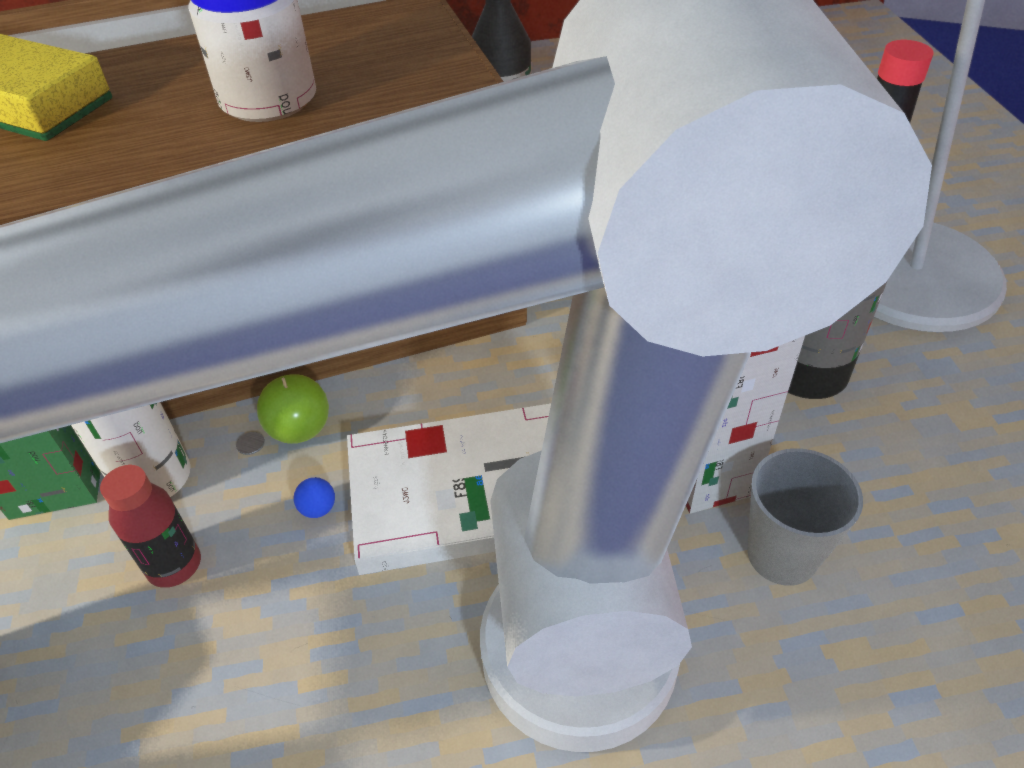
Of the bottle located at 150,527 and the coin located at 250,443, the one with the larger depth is the coin.
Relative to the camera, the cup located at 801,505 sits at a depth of 63.9cm.
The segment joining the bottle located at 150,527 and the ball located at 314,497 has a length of 12.0cm.
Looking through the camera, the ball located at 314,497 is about 66.1cm away.
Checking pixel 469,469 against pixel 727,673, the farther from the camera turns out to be pixel 469,469.
